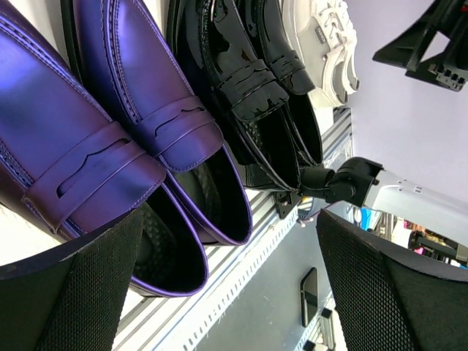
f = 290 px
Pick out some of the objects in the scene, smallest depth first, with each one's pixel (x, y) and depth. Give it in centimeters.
purple leather loafer: [69, 170]; 19.1 cm
purple leather loafer: [116, 48]; 22.4 cm
black patent leather loafer: [208, 39]; 30.5 cm
black patent leather loafer: [262, 19]; 36.1 cm
white sneaker: [322, 32]; 47.2 cm
black smartphone: [309, 283]; 71.5 cm

